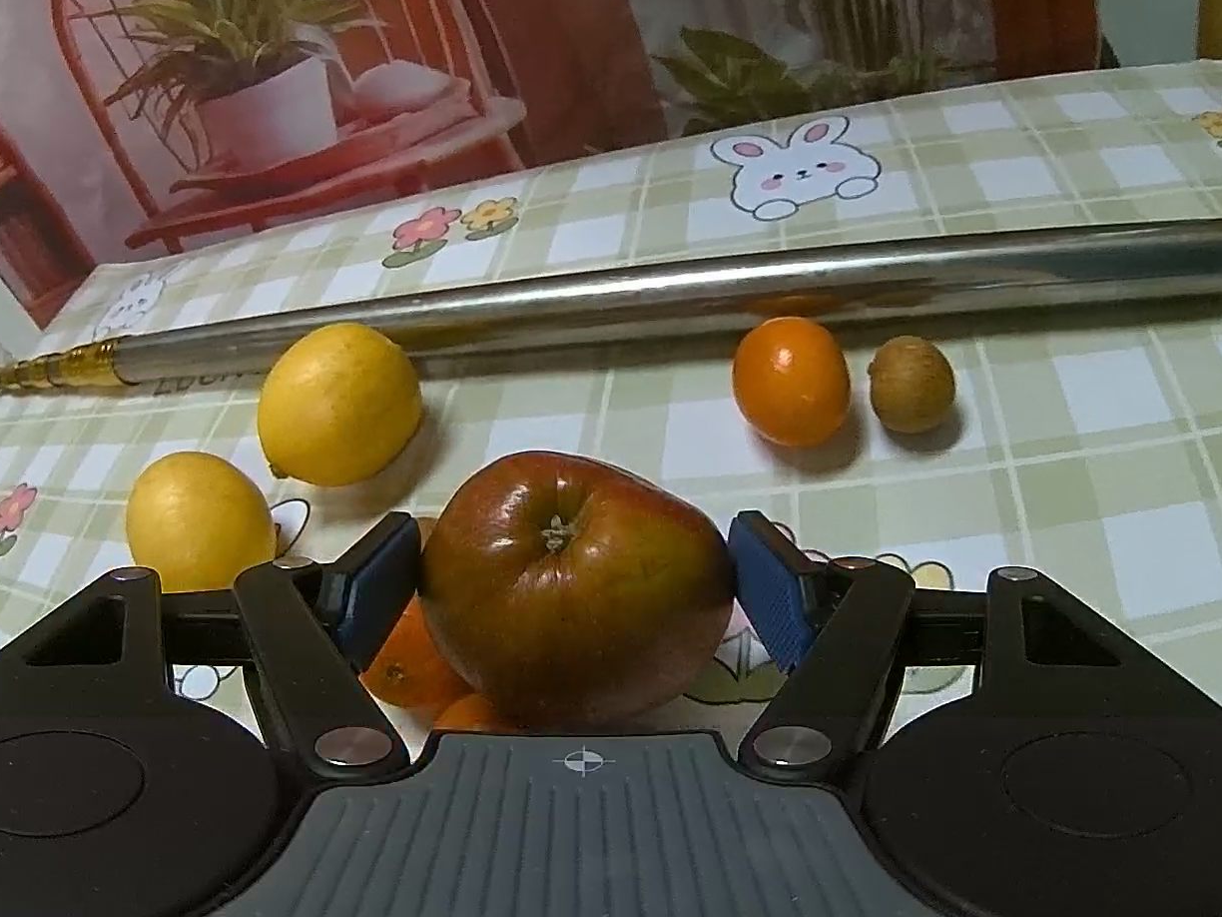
1. If a gripper can open just wide enough to grasp the brownish round fruit at x=911, y=373, can it open wide enough to grasp the apple?
No.
2. Comparing the apple with the brownish round fruit at x=911, y=373, is it an error to call the apple the larger one?
No.
3. Held up as a printed transparency and seen from its printed side, which side of the apple would the orange at x=789, y=369 be on, left or right?
Right.
4. If you stood facing the lens, would the orange at x=789, y=369 be on your right compared to the apple?
No.
5. Which side of the photo, top or bottom, should a crop start from so that the apple disappears before the orange at x=789, y=369?
Bottom.
